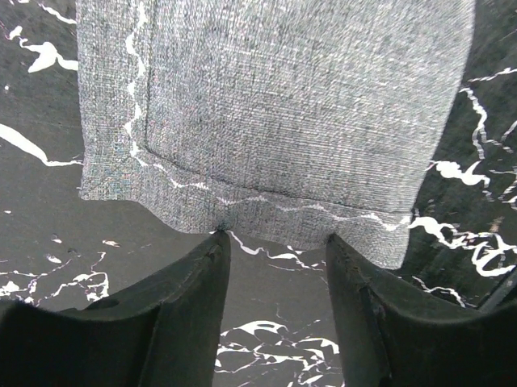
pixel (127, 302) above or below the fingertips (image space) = Below.
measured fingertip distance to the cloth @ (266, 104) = 6cm.
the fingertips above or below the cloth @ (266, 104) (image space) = Below.
